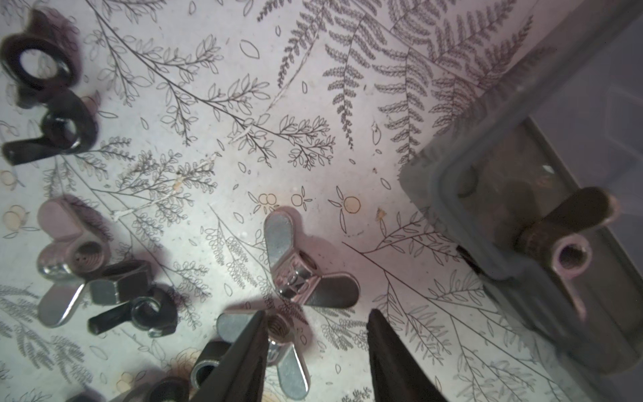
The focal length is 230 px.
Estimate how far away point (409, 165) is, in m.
0.106
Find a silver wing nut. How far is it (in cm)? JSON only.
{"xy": [302, 264], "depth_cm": 10.9}
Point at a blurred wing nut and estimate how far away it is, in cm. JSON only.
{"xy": [568, 250], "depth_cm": 9.7}
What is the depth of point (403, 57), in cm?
10.5
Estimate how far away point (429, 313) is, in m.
0.120
